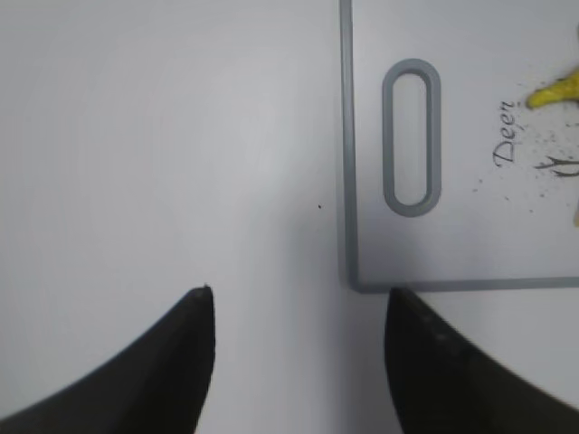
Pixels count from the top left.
The left/right gap between the gripper fingers and the cutting board @ 498,231 measures 5.7 inches right.
